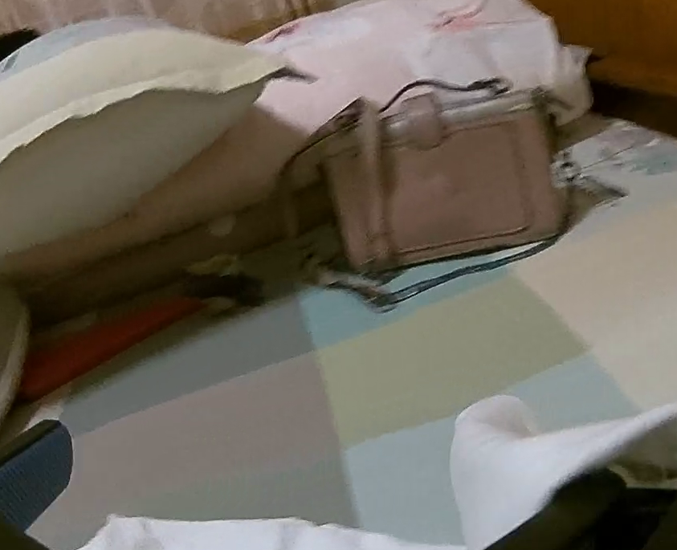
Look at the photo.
larger camera distance the spot at (509, 341) or the spot at (67, 309):
the spot at (67, 309)
larger camera distance the spot at (245, 436) or the spot at (355, 28):
the spot at (355, 28)
larger camera distance the spot at (622, 173) or the spot at (528, 390):
the spot at (622, 173)
